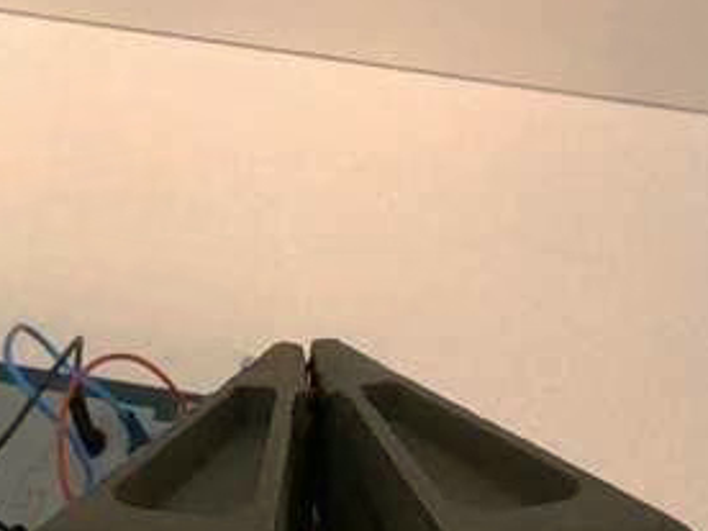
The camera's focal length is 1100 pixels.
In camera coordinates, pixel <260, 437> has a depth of 10.7 centimeters.
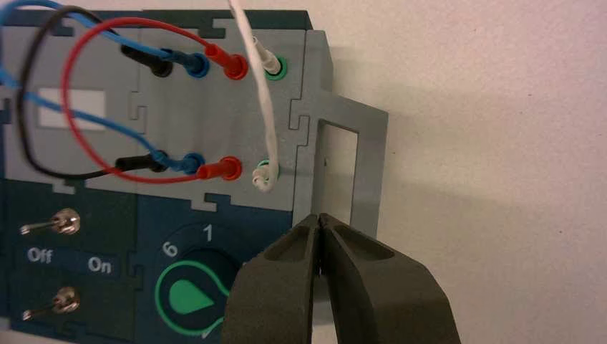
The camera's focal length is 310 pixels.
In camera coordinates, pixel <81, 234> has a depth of 19.9 centimeters.
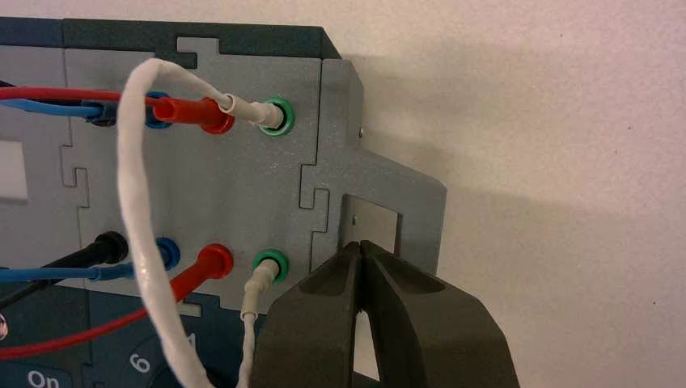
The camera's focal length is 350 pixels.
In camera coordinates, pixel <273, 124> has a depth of 11.7 centimeters.
